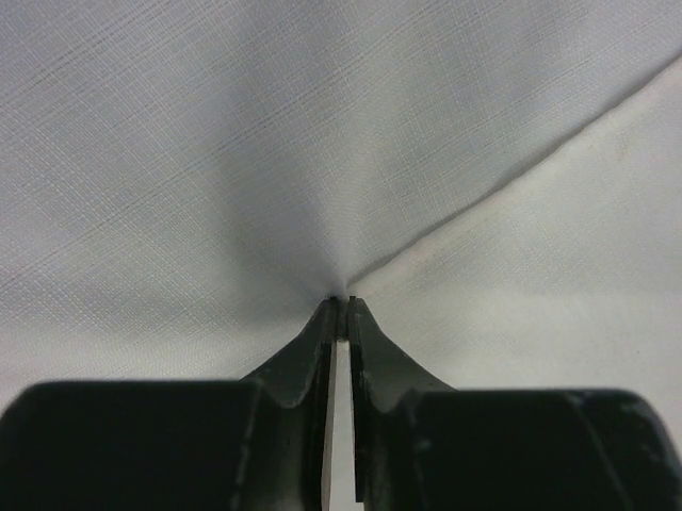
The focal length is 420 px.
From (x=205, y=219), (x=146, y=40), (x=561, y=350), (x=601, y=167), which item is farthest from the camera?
(x=561, y=350)

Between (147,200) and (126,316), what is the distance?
43 millimetres

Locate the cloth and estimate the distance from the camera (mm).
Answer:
[321,139], 126 mm

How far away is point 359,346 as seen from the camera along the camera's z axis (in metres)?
0.099

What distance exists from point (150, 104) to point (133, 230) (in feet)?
0.126

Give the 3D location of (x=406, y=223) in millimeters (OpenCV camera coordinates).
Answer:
(21, -12, 146)

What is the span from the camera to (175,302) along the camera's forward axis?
14.2 centimetres

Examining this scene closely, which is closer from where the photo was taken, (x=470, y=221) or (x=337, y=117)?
(x=337, y=117)

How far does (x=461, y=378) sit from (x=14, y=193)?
0.178 metres

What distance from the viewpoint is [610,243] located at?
0.555ft

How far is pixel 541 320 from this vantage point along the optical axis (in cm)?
18.2

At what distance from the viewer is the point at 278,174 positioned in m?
0.129

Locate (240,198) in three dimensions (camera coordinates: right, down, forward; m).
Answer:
(-0.033, -0.018, 0.130)

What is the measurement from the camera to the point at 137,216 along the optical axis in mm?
126

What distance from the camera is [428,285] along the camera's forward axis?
0.160 m

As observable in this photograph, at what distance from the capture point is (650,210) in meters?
0.166

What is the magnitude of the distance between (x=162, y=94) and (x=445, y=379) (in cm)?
15.6

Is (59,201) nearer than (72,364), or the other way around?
(59,201)
